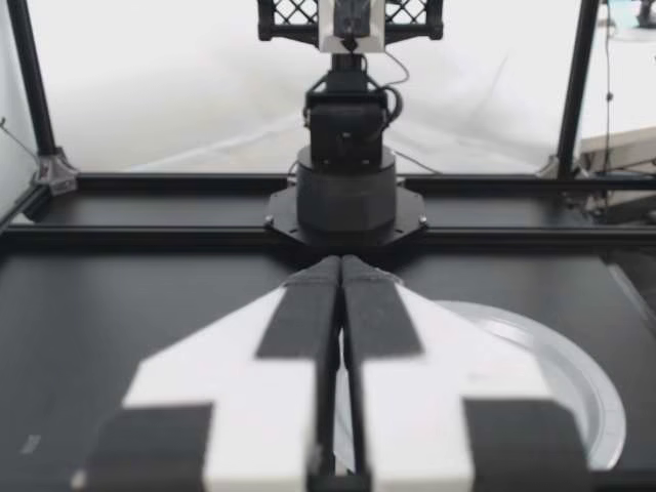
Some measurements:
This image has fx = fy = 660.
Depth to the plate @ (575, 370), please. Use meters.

roughly 0.566 meters

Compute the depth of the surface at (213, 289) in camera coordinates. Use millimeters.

roughly 708 millimeters

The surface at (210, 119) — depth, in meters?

roughly 1.075 meters

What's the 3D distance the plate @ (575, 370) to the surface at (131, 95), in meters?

roughly 0.772 meters

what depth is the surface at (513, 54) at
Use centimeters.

roughly 97.4 centimeters

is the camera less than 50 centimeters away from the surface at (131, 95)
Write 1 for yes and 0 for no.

0

